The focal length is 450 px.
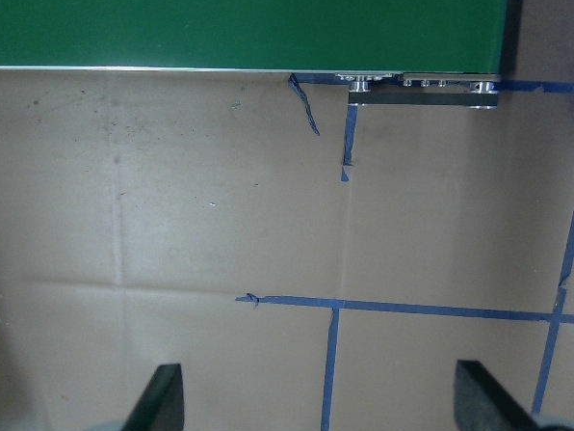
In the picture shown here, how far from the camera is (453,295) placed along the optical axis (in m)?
0.492

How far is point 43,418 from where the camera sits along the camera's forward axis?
56.6cm

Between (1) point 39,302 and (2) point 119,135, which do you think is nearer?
(2) point 119,135

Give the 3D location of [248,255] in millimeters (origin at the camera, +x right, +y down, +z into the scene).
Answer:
(-42, 44, 495)

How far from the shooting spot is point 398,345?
0.510 meters

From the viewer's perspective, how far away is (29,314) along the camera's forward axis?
0.530 meters

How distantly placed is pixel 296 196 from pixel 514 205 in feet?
0.741

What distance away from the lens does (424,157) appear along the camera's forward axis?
457mm

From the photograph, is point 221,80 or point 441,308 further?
point 441,308

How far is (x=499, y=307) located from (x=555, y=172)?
0.154 m

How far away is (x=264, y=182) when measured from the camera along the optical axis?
1.555 feet

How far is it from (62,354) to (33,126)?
0.889 ft

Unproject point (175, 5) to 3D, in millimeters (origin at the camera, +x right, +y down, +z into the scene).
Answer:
(-93, -175, 370)

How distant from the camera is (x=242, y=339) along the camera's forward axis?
20.51 inches

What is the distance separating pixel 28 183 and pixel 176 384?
44.0cm

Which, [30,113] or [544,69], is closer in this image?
[544,69]

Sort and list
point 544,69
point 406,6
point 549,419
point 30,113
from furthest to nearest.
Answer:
1. point 549,419
2. point 30,113
3. point 544,69
4. point 406,6

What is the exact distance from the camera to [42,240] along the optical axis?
50.6 cm

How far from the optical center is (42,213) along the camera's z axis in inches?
19.60

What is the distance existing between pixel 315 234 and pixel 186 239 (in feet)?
0.468

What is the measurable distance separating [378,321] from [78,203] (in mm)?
358

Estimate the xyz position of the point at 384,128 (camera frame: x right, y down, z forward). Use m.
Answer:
(0.099, -0.088, 0.453)

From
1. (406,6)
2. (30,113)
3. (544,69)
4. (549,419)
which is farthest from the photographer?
(549,419)
